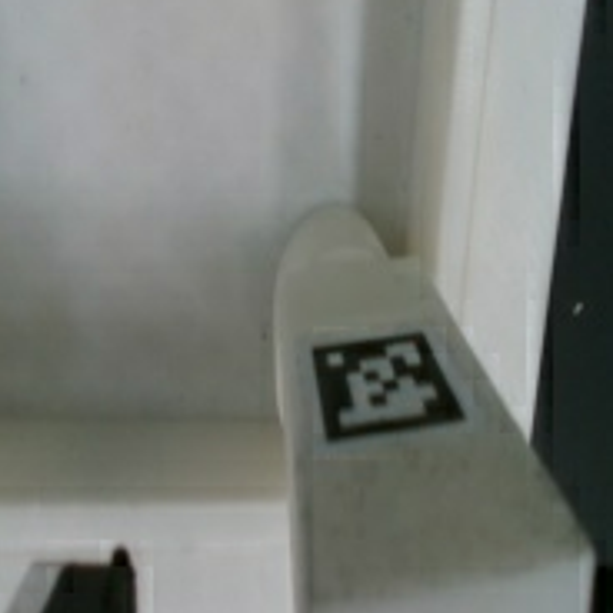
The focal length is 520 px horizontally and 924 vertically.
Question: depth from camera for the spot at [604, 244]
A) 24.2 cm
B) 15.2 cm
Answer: B

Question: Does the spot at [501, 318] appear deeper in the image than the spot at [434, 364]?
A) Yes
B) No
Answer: A

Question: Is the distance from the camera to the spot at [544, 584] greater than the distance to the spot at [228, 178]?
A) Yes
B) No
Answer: B

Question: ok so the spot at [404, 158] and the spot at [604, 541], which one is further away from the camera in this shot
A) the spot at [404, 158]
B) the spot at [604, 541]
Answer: B

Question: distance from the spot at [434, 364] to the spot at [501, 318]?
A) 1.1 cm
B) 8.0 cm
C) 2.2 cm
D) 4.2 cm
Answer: D

